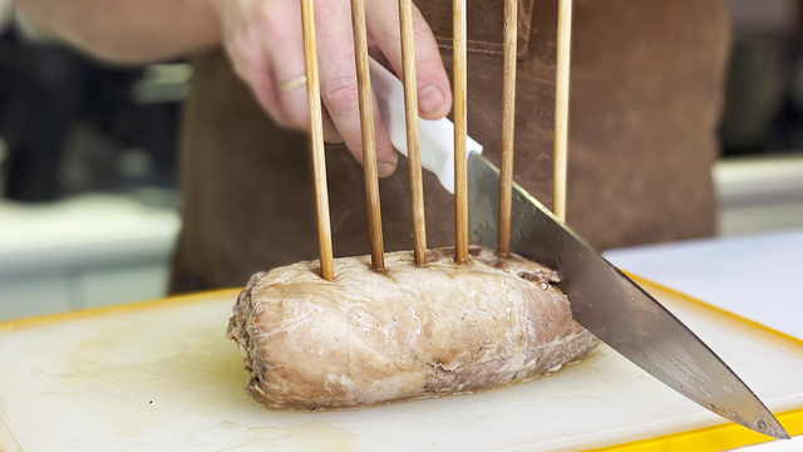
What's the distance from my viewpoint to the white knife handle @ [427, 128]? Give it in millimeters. 580 mm.
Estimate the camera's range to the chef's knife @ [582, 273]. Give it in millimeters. 554 mm.
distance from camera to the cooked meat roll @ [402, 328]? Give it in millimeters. 524 mm.
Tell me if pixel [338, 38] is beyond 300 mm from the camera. Yep.
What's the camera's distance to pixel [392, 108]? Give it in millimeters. 575 mm.
